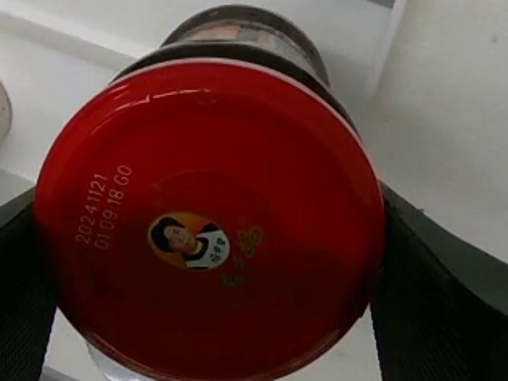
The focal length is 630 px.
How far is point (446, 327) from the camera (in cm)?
8.1
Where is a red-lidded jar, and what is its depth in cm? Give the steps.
Position in the image: (213, 216)
Edge pixels: (134, 65), (283, 375)
Apparent size = sqrt((283 - 134)^2 + (375 - 65)^2) = 344 px
Physical size: about 6.6 cm
Distance = focal length * physical size / apparent size = 630 * 6.6 / 344 = 12.1 cm
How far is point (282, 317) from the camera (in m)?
0.118
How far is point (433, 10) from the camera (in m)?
0.317
